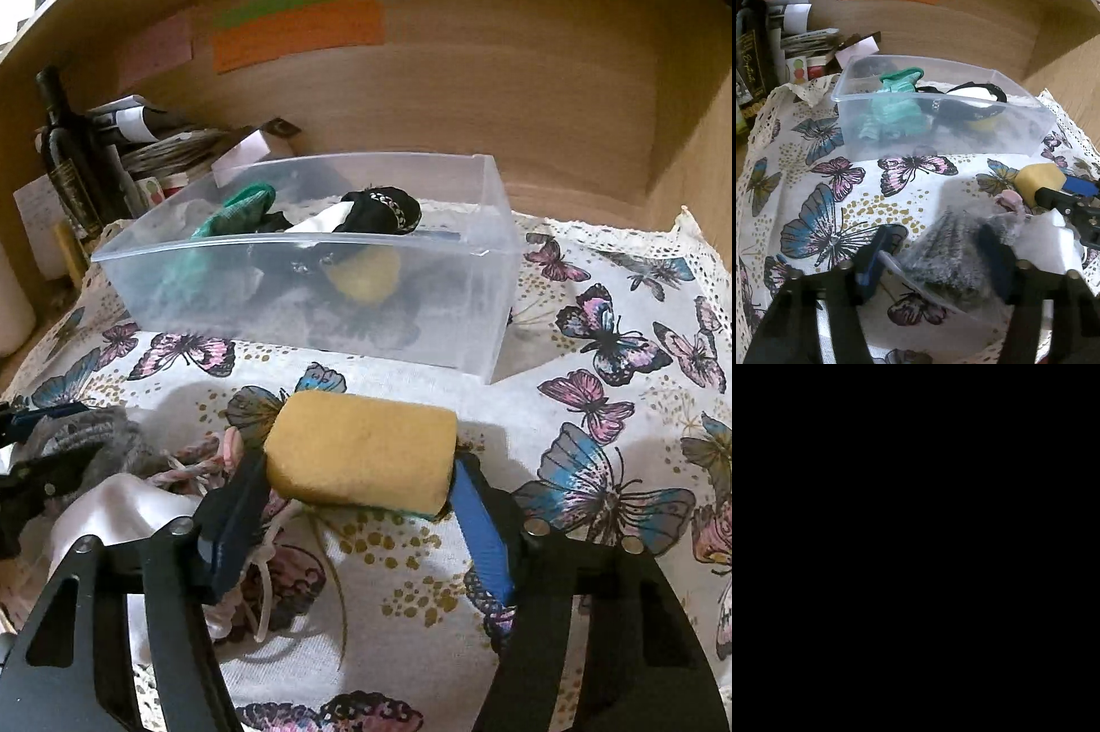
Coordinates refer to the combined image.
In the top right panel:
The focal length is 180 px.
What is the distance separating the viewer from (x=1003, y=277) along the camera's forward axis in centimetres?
7.0

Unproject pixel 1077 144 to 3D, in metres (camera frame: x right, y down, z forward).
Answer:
(0.371, -0.092, 0.300)

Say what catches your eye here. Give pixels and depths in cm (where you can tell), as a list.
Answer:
- green cloth (902, 80): 19.0 cm
- clear plastic bin (935, 94)

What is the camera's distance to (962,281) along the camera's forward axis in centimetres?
9.4

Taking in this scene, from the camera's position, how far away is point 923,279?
98mm

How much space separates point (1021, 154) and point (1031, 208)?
0.107 m

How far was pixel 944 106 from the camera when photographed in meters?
0.145

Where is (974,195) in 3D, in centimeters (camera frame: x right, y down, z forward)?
(5.3, 1.3, 16.3)

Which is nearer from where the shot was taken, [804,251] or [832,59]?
[804,251]

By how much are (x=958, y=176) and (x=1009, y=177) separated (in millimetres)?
65

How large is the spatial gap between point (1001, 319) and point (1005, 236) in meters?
0.058

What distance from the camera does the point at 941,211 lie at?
0.483 feet

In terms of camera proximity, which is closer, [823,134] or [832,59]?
[823,134]

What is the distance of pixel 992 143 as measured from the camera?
199 millimetres

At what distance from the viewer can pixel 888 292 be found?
0.322ft

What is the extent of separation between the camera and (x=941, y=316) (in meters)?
0.090

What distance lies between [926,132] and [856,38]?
235 millimetres

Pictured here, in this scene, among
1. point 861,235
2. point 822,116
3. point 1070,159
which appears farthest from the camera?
point 1070,159
